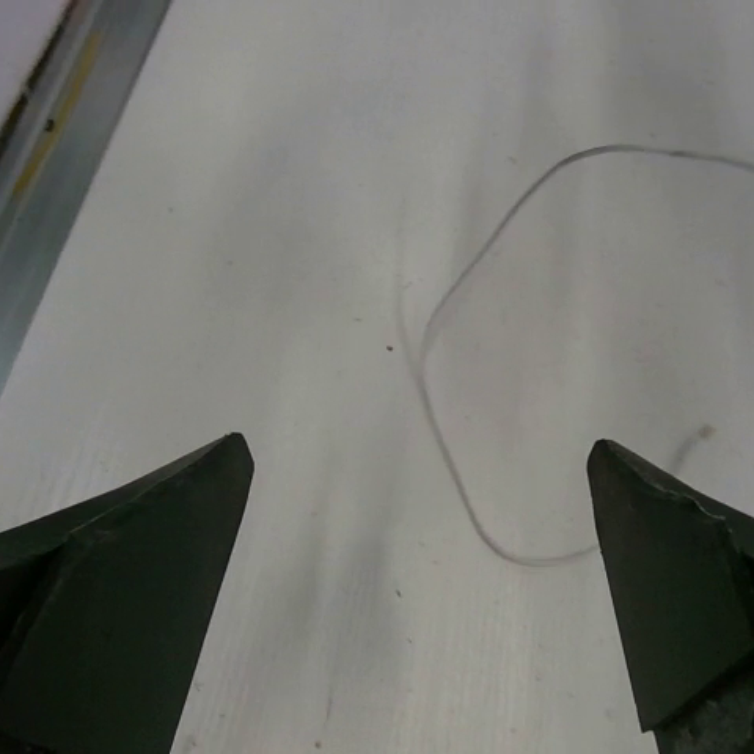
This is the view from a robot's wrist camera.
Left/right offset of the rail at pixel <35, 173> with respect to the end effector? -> left: 18.3 centimetres
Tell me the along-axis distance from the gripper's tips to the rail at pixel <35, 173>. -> 17.0 centimetres
